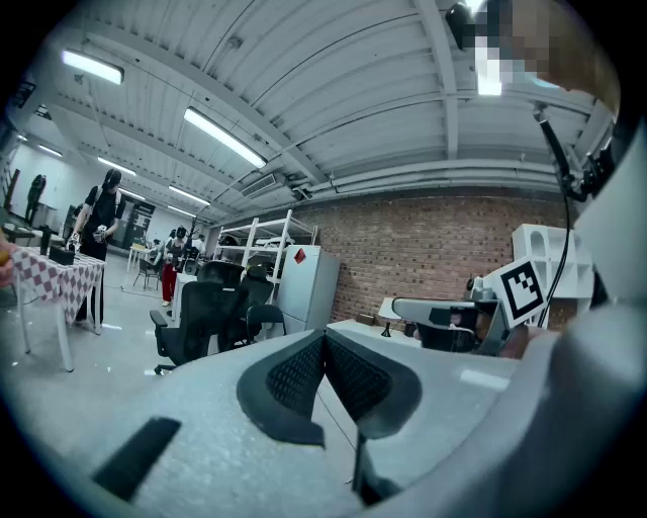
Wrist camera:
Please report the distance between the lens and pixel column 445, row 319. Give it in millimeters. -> I'd estimate 143 mm.
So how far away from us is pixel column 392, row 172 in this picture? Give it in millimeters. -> It's 1617 mm away.
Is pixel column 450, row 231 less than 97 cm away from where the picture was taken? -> Nope.
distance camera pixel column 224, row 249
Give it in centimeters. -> That's 392.2 cm.
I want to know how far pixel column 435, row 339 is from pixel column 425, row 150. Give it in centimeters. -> I'd say 229.1 cm.
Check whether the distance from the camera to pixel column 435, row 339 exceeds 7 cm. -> Yep.
